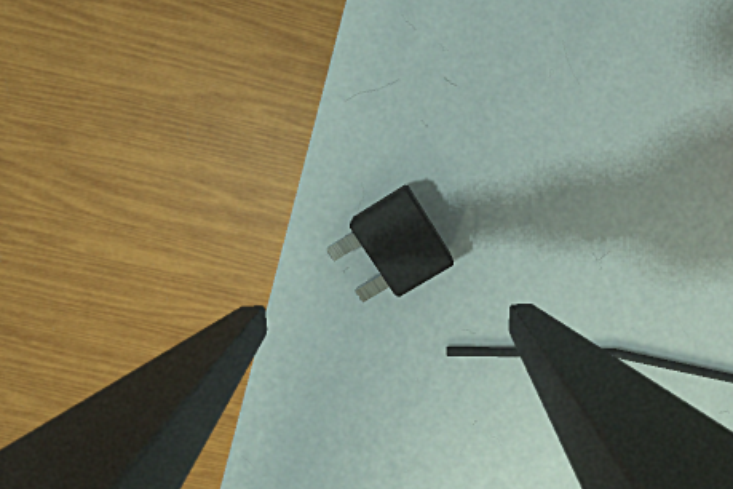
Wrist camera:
Operator: Does the extended centerline of the gripper come within 3 centimeters of the surface at [455, 119]? Write 1 for yes and 0 for no.
Robot: 0
Operator: How does the arm need to move the fingertips, in the gripper frame, to reach the charger located at [395, 245]? Report lengths in centimeters.
Robot: 0.2 centimeters right / 0.7 centimeters up / 4.9 centimeters forward
Operator: The surface at [425, 120] is on the left or the right of the end effector?
Robot: Right
Operator: Vertically, in the tool's frame, how far is it from the tool tip's line to the surface at [425, 120]? Report lengths in centimeters.
Robot: 5.6 centimeters up
Operator: Would the surface at [425, 120] remain out ahead of the end effector after it moves 3 centimeters forward? Write 1 for yes and 0 for no.
Robot: 1
